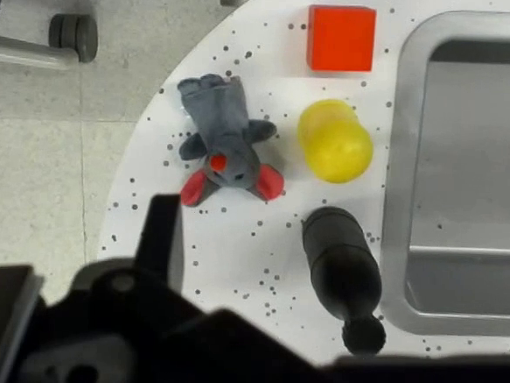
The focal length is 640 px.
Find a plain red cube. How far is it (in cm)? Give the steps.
Position in the image: (341, 39)
Endpoints: (308, 38), (374, 40)
Size in pixels = sqrt((374 - 308)^2 + (40 - 38)^2) = 66 px
Actual size: about 3.1 cm
Depth = focal length * actual size / size in pixels = 640 * 3.1 / 66 = 30.1 cm
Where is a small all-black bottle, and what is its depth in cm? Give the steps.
Position in the image: (343, 268)
Endpoints: (313, 287), (379, 273)
Size in pixels = sqrt((379 - 313)^2 + (287 - 273)^2) = 67 px
Actual size: about 3.0 cm
Depth = focal length * actual size / size in pixels = 640 * 3.0 / 67 = 28.7 cm
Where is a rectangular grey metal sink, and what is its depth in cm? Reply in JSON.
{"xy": [411, 115], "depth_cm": 33.7}
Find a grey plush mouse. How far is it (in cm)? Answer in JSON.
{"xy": [227, 134], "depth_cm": 31.5}
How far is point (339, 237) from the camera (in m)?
0.31
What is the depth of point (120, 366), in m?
0.12
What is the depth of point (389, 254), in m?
0.36
